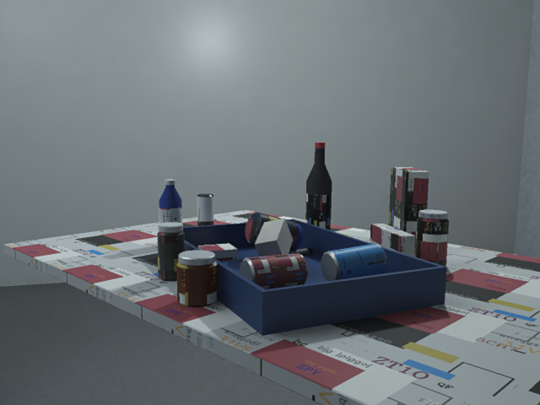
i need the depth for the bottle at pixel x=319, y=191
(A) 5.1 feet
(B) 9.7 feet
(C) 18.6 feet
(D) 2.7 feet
(A) 5.1 feet
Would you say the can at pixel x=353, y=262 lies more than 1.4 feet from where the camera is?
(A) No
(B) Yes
(B) Yes
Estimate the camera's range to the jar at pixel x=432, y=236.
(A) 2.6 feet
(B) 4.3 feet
(B) 4.3 feet
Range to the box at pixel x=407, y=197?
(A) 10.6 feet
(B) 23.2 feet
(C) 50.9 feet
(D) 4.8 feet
(D) 4.8 feet
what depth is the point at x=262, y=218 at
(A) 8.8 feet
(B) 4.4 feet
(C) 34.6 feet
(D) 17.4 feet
(B) 4.4 feet
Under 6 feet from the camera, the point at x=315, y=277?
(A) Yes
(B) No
(A) Yes
